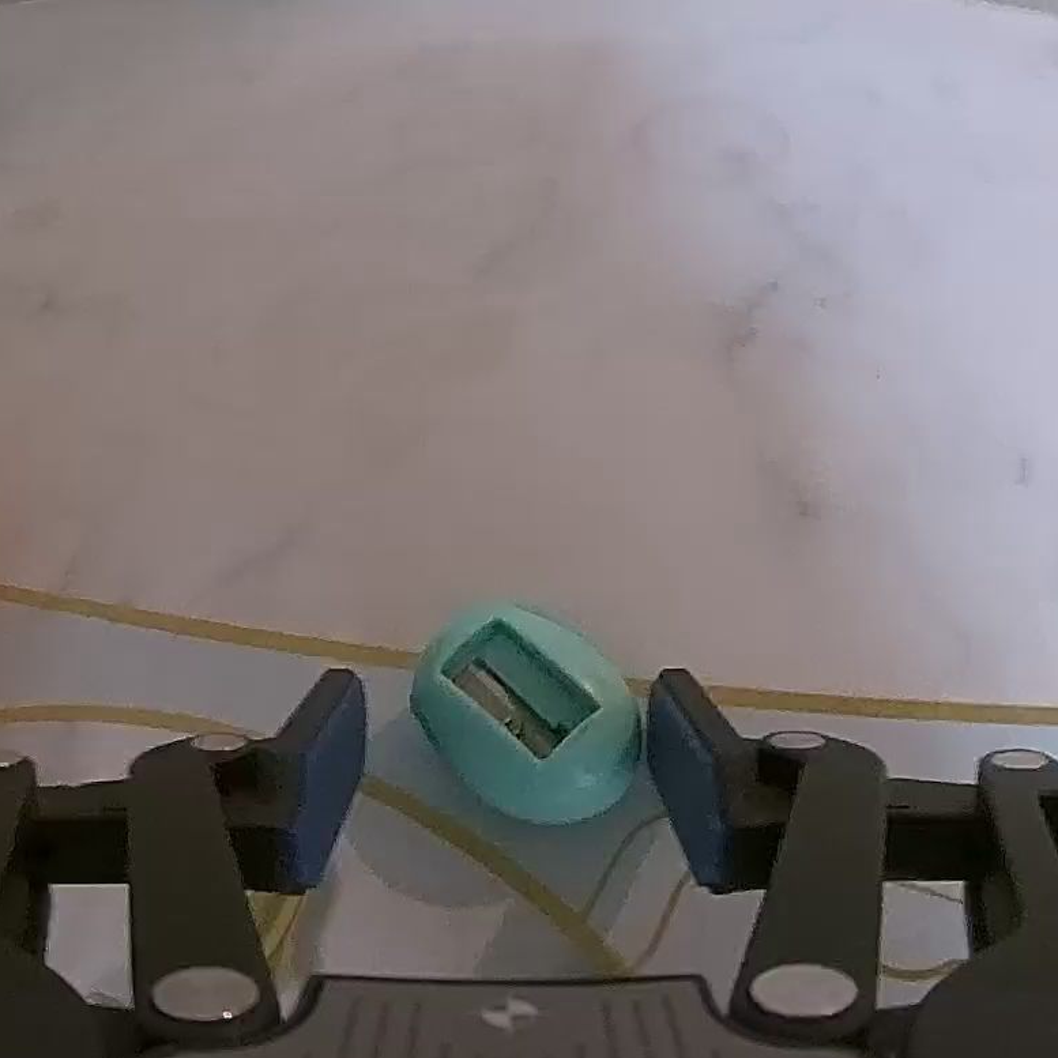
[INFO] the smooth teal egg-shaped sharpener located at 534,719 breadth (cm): 3.8
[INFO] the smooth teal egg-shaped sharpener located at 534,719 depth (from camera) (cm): 15.1
